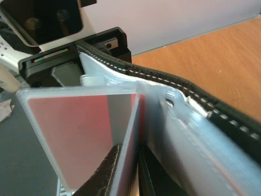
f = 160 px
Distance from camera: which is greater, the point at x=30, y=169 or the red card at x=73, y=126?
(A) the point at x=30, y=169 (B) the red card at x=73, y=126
A

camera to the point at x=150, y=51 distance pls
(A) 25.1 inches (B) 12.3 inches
A

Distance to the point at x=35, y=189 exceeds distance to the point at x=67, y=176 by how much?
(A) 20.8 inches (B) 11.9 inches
B

